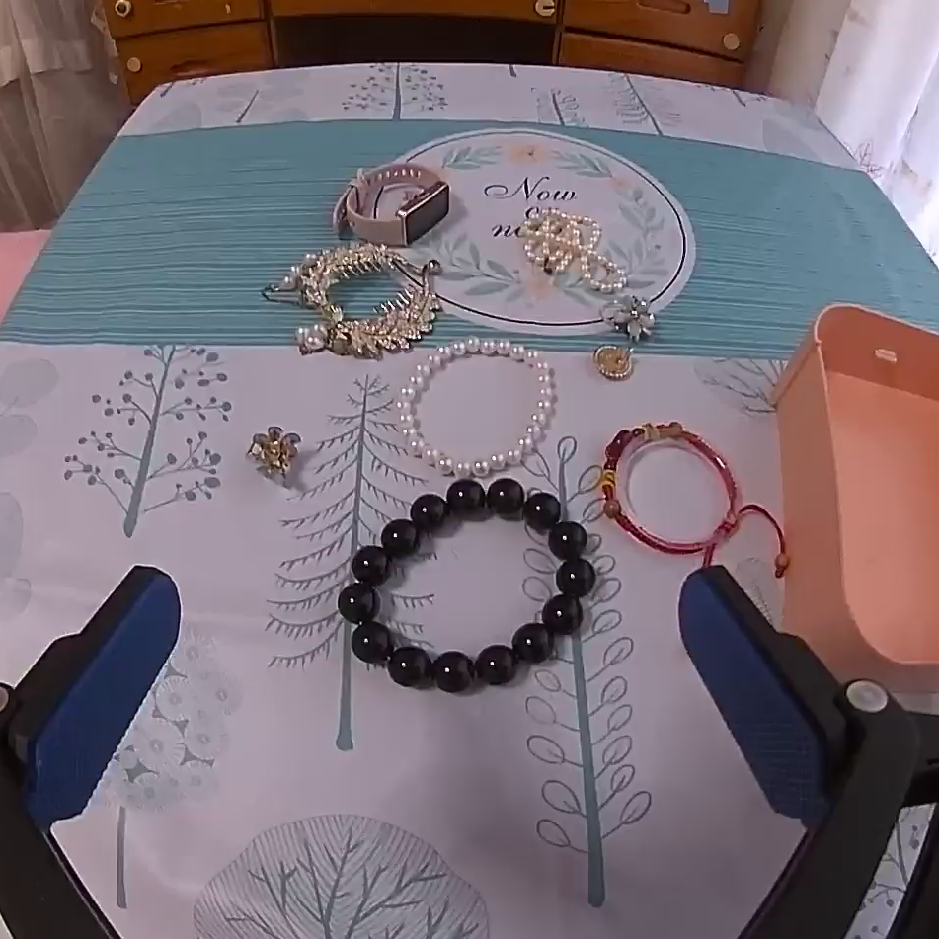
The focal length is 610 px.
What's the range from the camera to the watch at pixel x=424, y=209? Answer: about 0.336 meters
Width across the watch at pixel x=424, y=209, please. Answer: about 0.063 meters
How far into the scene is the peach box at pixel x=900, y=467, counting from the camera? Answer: about 0.245 meters
